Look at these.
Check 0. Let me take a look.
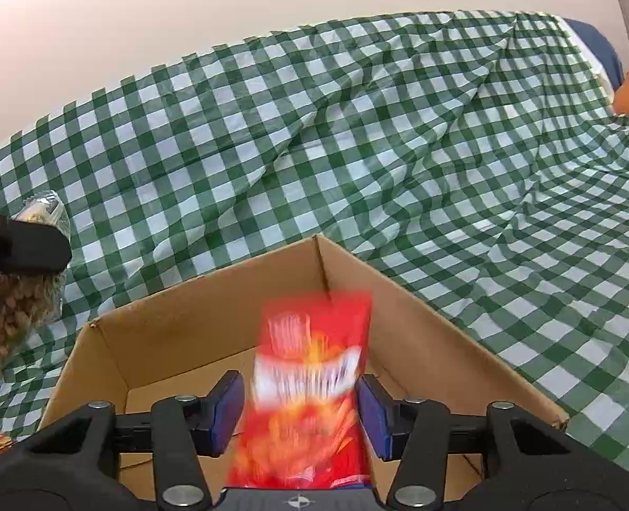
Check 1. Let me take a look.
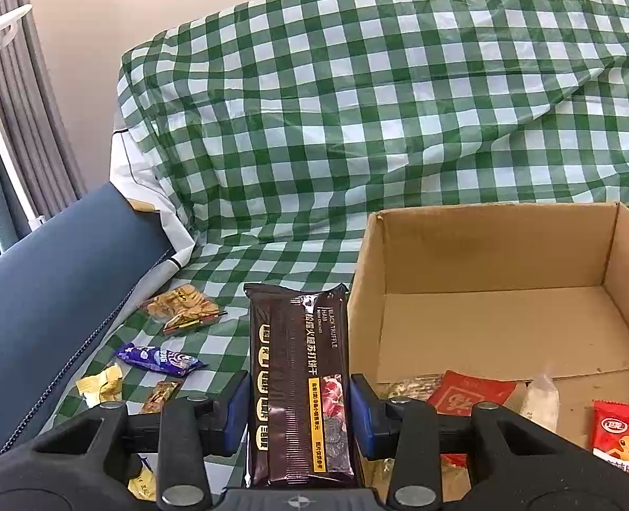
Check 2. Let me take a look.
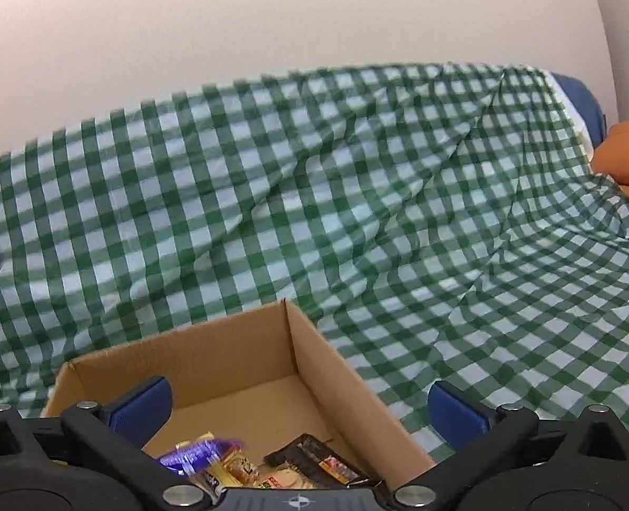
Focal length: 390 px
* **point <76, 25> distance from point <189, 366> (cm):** 74.7
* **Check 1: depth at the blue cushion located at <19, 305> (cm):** 35.5
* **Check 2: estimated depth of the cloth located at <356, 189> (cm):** 73.4
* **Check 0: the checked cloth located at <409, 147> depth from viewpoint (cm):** 68.3
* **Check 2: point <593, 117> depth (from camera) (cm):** 98.4
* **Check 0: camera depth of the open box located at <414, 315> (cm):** 25.1
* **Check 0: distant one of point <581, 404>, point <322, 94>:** point <322, 94>
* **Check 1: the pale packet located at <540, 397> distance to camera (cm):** 22.9
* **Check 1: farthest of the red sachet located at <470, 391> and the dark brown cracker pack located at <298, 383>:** red sachet
